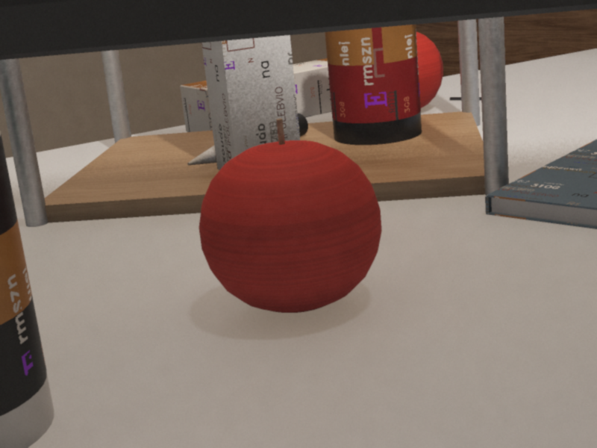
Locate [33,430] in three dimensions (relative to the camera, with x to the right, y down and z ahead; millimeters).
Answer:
(-86, 67, 304)

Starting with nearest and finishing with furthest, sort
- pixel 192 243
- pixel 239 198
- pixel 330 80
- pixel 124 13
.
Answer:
pixel 124 13, pixel 239 198, pixel 192 243, pixel 330 80

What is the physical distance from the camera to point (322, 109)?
0.807 metres

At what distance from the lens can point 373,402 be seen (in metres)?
0.309

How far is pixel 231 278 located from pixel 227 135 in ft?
0.699

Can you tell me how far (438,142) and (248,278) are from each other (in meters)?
0.285

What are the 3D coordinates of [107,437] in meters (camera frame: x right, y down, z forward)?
(-0.062, 0.069, 0.304)

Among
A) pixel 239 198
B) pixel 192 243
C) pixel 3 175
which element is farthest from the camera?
pixel 192 243

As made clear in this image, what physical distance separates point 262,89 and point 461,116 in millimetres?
192

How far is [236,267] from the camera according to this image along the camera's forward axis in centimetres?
36.1

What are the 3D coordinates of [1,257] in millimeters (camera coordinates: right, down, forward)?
(-91, 10, 288)

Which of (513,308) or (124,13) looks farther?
(513,308)

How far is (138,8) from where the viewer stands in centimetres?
17.6

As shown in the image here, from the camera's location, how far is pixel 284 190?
0.354 metres

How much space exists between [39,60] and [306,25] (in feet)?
13.141

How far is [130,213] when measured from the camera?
55.1cm

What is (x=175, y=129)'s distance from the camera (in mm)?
805

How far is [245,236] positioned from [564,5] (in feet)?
0.671

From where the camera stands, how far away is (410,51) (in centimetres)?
61.8

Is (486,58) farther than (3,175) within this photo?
Yes

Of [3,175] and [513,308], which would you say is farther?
[513,308]

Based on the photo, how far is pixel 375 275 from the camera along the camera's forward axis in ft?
1.380

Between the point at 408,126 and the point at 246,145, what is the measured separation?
0.125m
